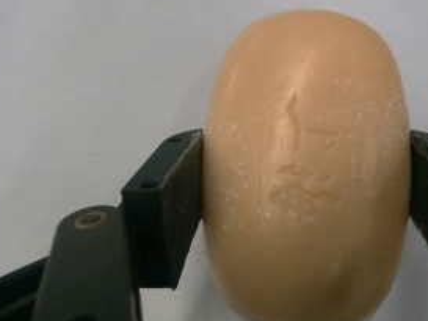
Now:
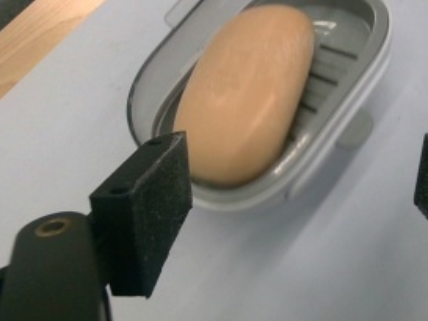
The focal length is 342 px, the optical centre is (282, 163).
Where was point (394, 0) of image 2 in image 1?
out of view
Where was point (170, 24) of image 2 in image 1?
out of view
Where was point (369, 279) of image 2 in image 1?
out of view
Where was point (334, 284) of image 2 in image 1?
out of view
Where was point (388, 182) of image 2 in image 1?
out of view
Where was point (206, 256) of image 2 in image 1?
out of view
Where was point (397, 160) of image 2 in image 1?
out of view
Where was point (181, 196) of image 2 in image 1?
on the gripper
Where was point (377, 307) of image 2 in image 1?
out of view
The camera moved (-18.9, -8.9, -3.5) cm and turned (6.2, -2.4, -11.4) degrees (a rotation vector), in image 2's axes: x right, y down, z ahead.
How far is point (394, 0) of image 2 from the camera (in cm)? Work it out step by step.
In image 1: out of view, so can't triangulate
Estimated depth ≈ 21.5 cm
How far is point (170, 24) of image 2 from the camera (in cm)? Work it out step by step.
In image 1: out of view, so can't triangulate
Estimated depth ≈ 21.8 cm
